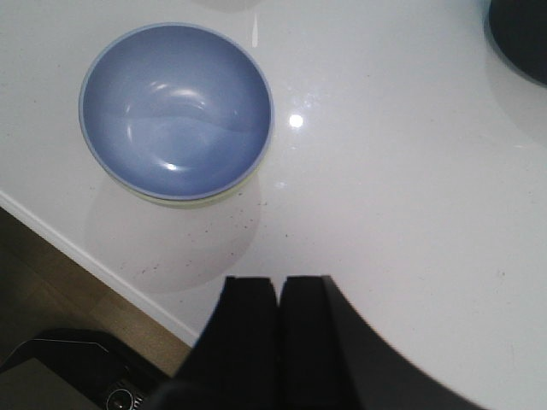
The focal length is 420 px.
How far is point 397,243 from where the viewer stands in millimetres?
350

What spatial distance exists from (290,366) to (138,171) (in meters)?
0.271

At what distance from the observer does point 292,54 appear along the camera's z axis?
0.419 meters

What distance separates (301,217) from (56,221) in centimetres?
19.7

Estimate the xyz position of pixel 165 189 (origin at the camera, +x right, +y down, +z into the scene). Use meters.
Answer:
(-0.081, -0.005, 0.322)

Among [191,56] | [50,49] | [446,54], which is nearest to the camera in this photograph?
[191,56]

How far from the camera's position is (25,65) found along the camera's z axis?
0.391m

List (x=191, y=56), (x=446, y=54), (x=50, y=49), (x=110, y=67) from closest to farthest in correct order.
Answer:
(x=110, y=67) < (x=191, y=56) < (x=50, y=49) < (x=446, y=54)

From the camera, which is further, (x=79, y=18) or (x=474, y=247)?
(x=79, y=18)

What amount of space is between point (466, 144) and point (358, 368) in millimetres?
364

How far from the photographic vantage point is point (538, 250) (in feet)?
1.167

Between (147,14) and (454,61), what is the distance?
31.2cm

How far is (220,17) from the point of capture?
431 mm

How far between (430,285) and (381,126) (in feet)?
0.487

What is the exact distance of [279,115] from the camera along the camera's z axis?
390mm

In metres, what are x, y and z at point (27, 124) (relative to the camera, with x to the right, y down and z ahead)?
(-0.211, -0.062, 0.369)

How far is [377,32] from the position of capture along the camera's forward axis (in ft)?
1.436

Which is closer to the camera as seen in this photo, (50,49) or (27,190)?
(27,190)

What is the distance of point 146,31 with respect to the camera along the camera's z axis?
0.307 metres

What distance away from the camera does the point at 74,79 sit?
15.34 inches

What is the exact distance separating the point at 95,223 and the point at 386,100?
0.284m

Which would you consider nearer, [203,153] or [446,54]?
[203,153]

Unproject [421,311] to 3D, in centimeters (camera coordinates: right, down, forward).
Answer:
(11.8, 9.1, 33.0)
